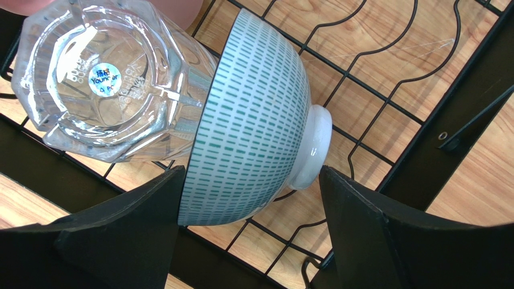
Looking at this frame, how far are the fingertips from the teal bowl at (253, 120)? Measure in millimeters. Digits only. 52
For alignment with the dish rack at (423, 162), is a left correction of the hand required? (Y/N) N.
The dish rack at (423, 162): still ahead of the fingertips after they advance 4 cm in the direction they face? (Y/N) N.
